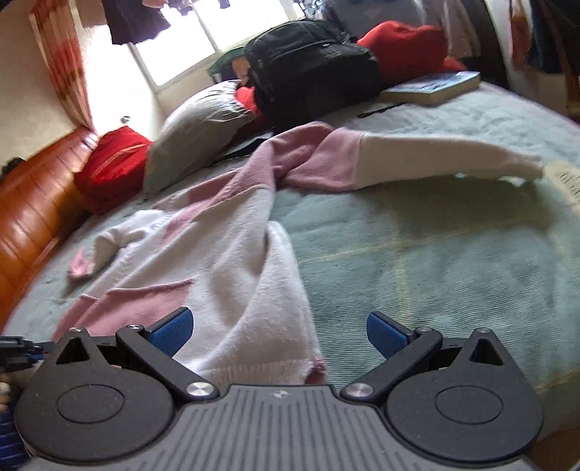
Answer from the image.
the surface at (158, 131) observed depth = 2320mm
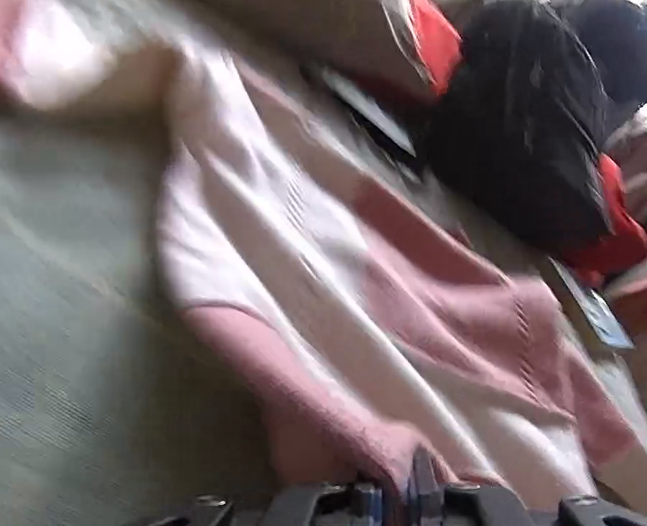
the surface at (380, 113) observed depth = 711mm
